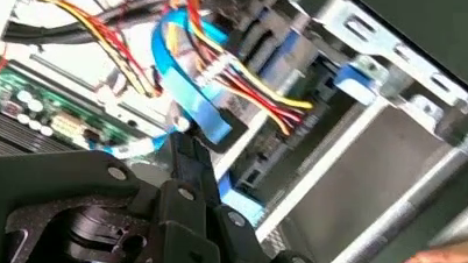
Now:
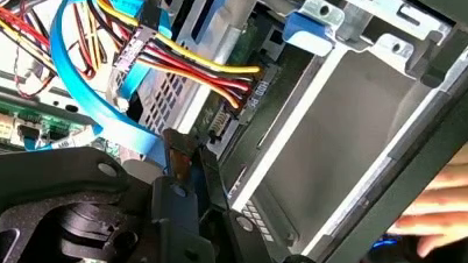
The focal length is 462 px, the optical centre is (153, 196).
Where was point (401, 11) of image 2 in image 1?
[433, 76]
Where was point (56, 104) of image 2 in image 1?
[119, 116]
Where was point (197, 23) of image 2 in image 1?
[263, 63]
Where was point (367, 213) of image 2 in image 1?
[383, 249]
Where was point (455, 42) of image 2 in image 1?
out of view
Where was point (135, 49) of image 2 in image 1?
[215, 69]
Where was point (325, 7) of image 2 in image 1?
[373, 65]
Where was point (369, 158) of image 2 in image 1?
[391, 201]
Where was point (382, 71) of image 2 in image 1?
[414, 131]
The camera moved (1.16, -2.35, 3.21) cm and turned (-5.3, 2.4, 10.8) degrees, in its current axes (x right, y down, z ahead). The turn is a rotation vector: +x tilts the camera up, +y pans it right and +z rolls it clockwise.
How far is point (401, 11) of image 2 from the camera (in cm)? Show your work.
Match in image 1: (433, 76)
Lens distortion: small
With the camera's turn undone = (433, 76) rotated by (5.3, -2.4, -10.8) degrees = (385, -17)
Parallax in y = -17 - 11 = -28 px
Pixels from centre = -17 - 196 = -213 px
Depth = (focal length · move down - pixels from centre · move ahead) / parallax = (462 · (-2.35) - (-213) · 3.21) / (-28) = (-1085.7 - (-683.73)) / (-28) = -401.97 / (-28) = 14.4 cm
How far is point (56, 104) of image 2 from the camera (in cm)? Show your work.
Match in image 1: (119, 116)
Lens distortion: small
With the camera's turn undone = (119, 116) rotated by (5.3, -2.4, -10.8) degrees = (80, 81)
Parallax in x = 80 - 56 = 24 px
Pixels from centre = 80 - 153 = -73 px
Depth = (focal length · move right - pixels from centre · move ahead) / parallax = (462 · 1.16 - (-73) · 3.21) / 24 = (535.92 - (-234.33)) / 24 = 770.25 / 24 = 32.1 cm
